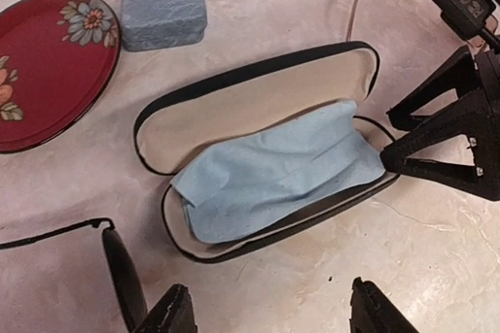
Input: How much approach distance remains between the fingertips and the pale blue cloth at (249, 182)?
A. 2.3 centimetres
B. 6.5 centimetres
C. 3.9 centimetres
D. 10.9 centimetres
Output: D.
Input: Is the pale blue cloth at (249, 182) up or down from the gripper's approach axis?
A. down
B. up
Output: A.
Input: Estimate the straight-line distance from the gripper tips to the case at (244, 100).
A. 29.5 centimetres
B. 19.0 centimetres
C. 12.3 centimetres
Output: C.
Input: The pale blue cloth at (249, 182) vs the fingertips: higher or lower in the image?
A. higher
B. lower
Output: A.
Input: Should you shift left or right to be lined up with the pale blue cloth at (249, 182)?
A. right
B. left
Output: B.
